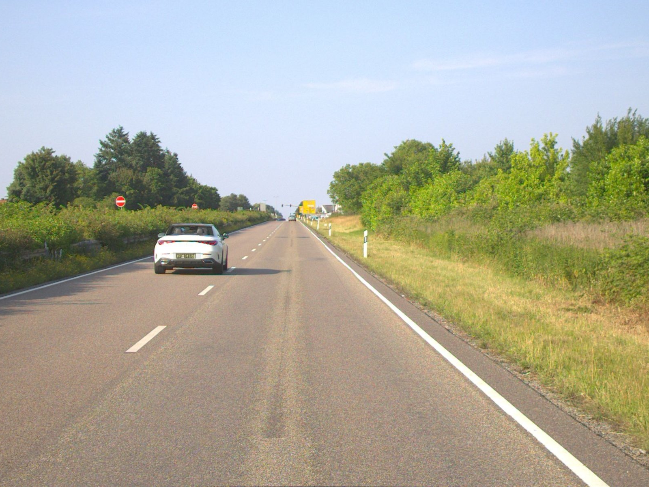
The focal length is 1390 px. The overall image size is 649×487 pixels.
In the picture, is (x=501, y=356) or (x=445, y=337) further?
(x=445, y=337)

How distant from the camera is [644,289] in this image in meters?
27.9

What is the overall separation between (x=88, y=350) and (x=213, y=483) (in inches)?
329

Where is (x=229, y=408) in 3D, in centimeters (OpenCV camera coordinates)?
(-77, 133, 1123)

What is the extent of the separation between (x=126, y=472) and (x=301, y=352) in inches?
306

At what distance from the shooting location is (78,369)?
14.1m

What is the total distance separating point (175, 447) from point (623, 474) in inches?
116

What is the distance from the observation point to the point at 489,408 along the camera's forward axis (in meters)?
11.5

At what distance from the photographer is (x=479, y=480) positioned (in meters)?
8.22

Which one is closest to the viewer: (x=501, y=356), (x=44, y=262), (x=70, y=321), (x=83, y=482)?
(x=83, y=482)

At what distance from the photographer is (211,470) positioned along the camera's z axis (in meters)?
8.58

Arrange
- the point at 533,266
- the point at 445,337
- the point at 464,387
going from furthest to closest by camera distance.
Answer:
1. the point at 533,266
2. the point at 445,337
3. the point at 464,387

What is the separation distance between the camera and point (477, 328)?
19458 millimetres

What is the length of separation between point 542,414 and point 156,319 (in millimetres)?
10656

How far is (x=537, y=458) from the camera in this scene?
9.03m

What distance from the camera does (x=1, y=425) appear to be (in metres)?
10.3

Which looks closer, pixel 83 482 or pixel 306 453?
pixel 83 482

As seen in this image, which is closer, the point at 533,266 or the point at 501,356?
the point at 501,356

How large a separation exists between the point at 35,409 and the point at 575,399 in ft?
15.2

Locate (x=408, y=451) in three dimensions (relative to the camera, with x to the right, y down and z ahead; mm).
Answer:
(562, 1384, 9311)

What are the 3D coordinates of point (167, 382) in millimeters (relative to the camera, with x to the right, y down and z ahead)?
(-1462, 1289, 12910)

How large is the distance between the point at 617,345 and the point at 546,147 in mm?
63946

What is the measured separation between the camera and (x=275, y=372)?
46.1 ft
